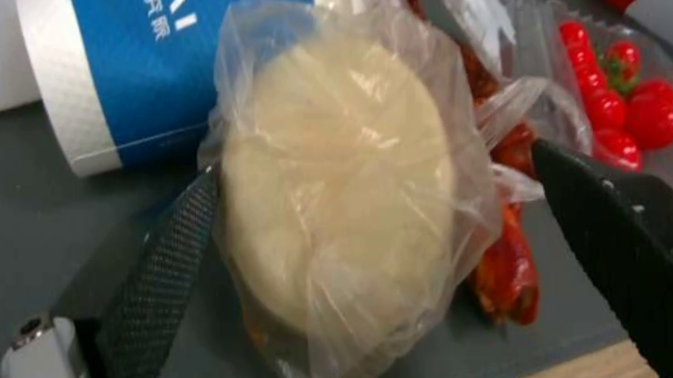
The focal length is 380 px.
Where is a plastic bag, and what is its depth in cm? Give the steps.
Position in the image: (345, 139)
Endpoints: (223, 219), (483, 144)
Span in the image = √((483 - 223)² + (219 - 144)²) = 271 px
True span ≈ 8.3 cm
Distance = focal length × true span / span in the image = 380 × 8.3 / 271 = 11.6 cm
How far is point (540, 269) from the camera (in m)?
0.172
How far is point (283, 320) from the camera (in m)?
0.111
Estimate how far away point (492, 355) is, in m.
0.144
